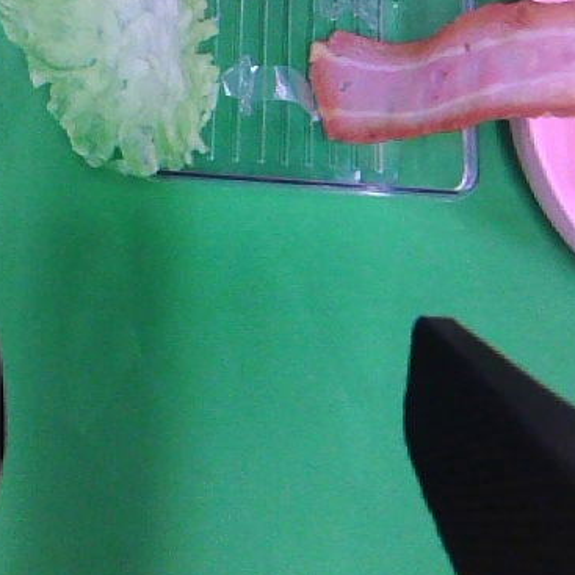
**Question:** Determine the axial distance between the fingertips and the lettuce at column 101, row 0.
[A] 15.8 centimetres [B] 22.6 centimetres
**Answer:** [A]

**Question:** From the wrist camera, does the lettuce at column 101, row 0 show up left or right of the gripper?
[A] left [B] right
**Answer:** [A]

